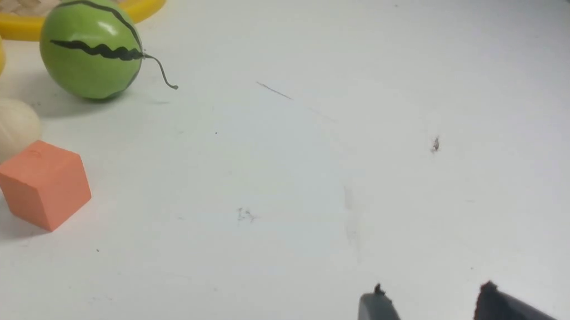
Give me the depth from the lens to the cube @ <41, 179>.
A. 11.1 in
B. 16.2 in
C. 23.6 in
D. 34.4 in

A.

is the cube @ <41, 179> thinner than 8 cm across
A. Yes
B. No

A.

